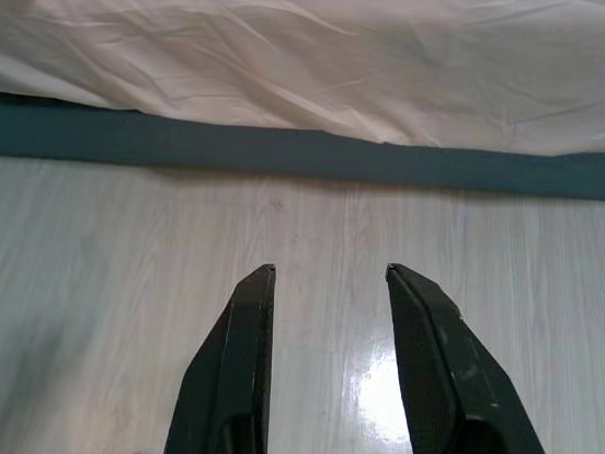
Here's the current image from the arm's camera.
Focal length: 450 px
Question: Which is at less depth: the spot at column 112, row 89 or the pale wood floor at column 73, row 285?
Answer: the spot at column 112, row 89

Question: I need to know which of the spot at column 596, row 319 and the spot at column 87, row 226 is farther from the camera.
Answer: the spot at column 87, row 226

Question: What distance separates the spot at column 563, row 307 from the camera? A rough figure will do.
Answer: 719 millimeters

